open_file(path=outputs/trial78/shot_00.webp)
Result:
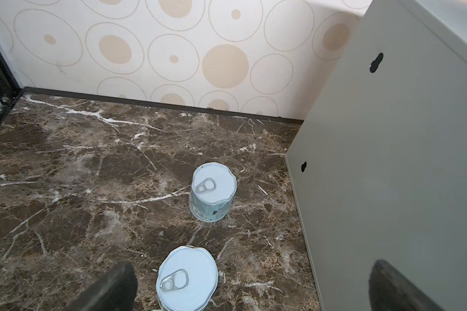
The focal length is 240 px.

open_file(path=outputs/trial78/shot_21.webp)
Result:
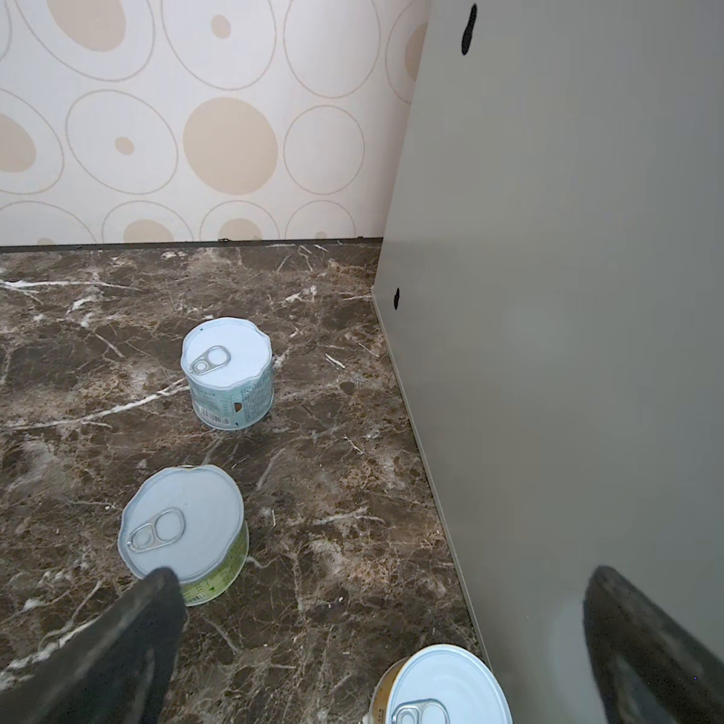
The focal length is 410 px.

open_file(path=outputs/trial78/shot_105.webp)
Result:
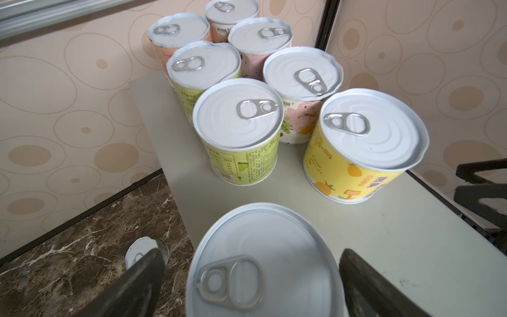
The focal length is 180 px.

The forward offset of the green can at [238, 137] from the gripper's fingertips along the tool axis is 7 cm.
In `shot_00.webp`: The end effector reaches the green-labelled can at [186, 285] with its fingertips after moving 8 cm left, 19 cm down and 13 cm forward.
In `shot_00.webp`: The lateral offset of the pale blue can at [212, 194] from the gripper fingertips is 6 cm left.
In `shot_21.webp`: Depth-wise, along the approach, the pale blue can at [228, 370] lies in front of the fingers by 24 cm.
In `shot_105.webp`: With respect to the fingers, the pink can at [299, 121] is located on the right.
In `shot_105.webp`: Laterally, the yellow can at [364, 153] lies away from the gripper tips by 8 cm right.
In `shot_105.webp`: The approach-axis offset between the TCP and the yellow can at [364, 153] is 5 cm.
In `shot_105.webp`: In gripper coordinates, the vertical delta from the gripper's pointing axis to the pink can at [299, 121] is 4 cm up.
